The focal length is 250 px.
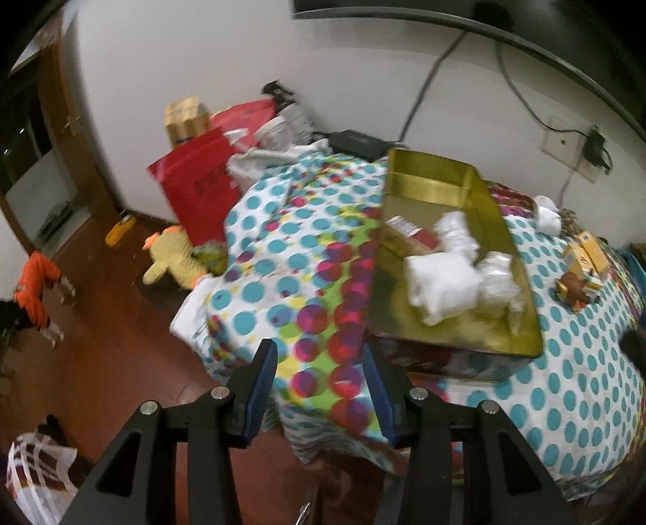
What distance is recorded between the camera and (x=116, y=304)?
0.976 metres

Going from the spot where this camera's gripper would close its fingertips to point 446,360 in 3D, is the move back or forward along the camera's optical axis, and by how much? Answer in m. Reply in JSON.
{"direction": "forward", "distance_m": 0.025}

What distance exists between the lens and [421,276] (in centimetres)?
19.4

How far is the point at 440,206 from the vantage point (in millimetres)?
327

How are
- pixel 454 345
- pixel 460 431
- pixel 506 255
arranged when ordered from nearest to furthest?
pixel 460 431 → pixel 454 345 → pixel 506 255

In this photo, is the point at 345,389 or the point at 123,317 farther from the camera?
the point at 123,317

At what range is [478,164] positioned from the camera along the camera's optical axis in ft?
1.336

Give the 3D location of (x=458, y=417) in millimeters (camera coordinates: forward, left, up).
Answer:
(65, -47, -47)

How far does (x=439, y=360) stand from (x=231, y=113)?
0.636m

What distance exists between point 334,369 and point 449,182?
1.204 ft

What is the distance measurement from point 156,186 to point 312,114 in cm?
102.1

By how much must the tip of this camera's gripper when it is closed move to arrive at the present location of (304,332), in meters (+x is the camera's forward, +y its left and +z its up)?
(0.084, 0.013, -0.013)

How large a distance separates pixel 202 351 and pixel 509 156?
2.279 ft

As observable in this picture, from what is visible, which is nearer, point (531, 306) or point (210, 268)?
point (531, 306)

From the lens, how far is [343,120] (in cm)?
48.3

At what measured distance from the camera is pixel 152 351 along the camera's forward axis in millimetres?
815

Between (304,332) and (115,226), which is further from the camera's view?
(115,226)

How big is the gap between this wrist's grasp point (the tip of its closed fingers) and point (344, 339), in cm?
8.3

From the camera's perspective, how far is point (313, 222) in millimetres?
312

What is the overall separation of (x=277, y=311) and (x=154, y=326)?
964mm

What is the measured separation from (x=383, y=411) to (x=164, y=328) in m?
1.059

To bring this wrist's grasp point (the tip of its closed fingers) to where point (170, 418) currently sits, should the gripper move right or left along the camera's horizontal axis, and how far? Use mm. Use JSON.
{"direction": "left", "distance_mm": 51}

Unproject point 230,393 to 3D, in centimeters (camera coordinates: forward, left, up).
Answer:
(7.4, 3.0, -3.9)

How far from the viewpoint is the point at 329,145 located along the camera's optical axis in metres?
0.442

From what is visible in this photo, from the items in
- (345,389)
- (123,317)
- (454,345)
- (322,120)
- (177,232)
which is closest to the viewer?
(454,345)

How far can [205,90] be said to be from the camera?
529 millimetres

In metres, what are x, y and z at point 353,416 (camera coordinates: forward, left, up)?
(0.166, -0.026, -0.104)
